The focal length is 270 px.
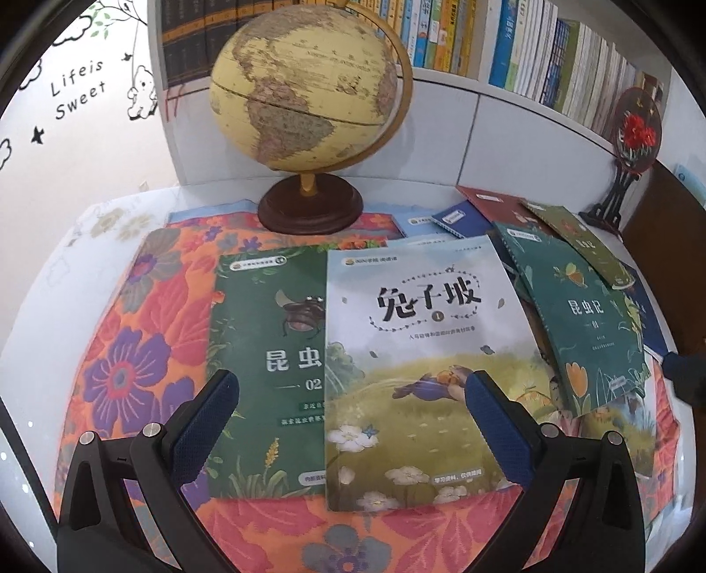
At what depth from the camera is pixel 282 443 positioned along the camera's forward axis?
0.16 m

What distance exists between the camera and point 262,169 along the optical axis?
399 millimetres

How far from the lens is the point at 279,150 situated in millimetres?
204

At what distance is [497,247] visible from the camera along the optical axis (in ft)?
0.89

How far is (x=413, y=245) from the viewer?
10.69 inches

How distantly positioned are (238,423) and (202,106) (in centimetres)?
42.9

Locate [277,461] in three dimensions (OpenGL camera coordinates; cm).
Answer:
(-4.8, -11.1, -15.1)

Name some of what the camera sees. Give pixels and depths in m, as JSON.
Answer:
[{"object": "floral cloth", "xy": [133, 353], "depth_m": 0.189}, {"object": "globe", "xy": [309, 84], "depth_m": 0.154}, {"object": "white rabbit-cover book", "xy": [424, 366], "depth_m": 0.186}, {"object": "dark green book", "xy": [265, 353], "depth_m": 0.199}]

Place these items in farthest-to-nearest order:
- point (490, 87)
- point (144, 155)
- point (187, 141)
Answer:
point (144, 155), point (187, 141), point (490, 87)

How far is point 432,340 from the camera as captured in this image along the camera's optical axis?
0.20 m

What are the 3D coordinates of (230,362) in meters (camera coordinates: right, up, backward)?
(-0.092, -0.053, -0.191)

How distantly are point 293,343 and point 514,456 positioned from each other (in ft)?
0.57

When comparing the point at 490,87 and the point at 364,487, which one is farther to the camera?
the point at 490,87

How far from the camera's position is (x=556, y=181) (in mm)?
373

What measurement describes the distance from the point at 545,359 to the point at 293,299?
0.751ft

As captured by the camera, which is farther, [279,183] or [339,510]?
[279,183]

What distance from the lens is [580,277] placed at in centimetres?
23.4

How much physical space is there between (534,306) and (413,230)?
0.15 m
